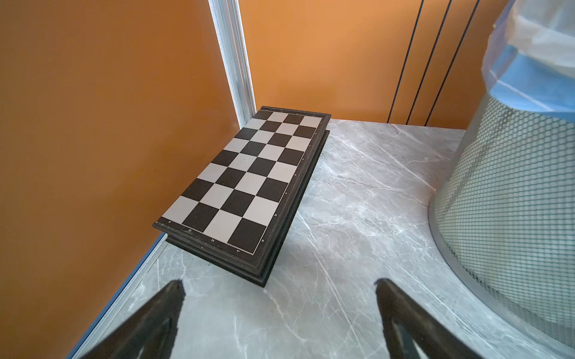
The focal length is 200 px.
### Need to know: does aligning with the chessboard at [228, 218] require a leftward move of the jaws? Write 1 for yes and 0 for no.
1

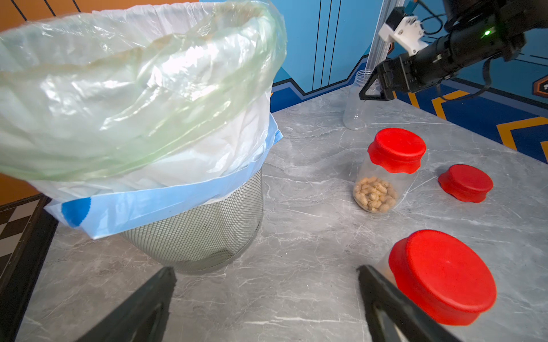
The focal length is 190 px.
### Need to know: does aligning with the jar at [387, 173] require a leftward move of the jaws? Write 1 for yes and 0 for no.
0

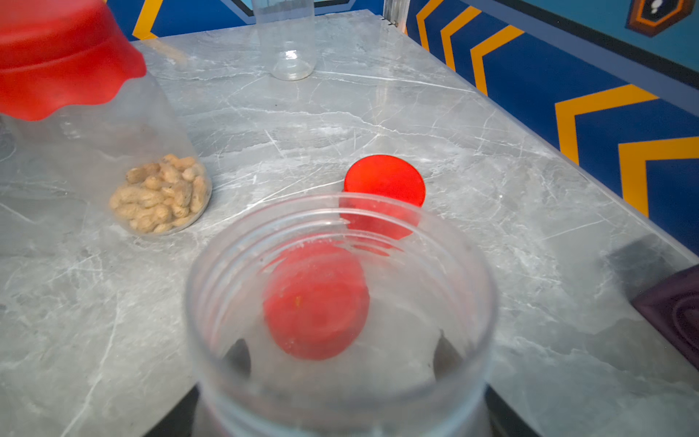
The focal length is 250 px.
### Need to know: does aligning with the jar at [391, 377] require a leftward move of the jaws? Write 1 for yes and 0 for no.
0

